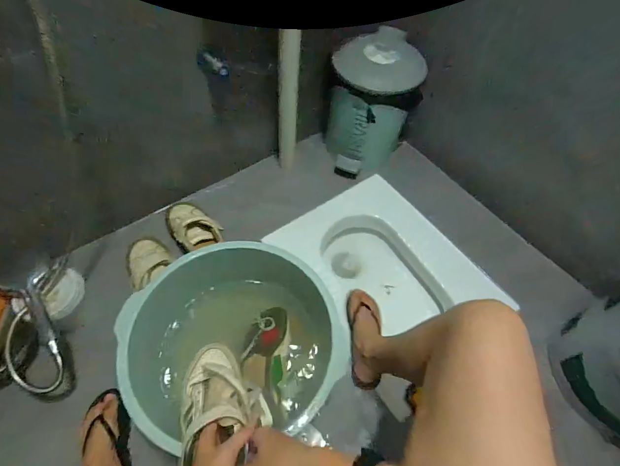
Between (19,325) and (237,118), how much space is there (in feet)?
2.37

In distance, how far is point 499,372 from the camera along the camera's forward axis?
16.05 inches

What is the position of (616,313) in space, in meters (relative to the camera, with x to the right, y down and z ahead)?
(0.596, 0.157, 0.674)

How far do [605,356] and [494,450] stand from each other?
52.4cm

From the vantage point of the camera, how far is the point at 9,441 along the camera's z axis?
27.39 inches

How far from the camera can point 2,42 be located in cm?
65.0

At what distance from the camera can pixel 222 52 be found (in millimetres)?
915

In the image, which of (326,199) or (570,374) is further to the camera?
(326,199)

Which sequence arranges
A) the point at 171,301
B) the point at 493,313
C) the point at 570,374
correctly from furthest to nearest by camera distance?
1. the point at 570,374
2. the point at 171,301
3. the point at 493,313

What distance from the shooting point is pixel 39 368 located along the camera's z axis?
74.5 centimetres

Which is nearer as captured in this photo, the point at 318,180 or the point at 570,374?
the point at 570,374

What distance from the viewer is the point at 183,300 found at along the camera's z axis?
715mm

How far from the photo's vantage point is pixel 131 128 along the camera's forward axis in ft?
2.92

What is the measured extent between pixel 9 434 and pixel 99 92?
750mm

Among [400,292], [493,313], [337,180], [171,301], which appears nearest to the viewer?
[493,313]

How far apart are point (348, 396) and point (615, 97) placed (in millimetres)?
882

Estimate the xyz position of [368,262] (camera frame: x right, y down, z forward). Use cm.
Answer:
(18.1, 9.1, 107.6)

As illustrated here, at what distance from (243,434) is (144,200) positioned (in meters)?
0.74

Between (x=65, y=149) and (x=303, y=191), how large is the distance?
0.65 meters

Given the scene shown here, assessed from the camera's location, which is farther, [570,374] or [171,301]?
[570,374]

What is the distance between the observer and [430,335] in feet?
1.55

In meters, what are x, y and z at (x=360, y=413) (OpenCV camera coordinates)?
(0.111, 0.401, 0.771)

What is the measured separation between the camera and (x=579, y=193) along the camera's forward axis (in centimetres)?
87.5
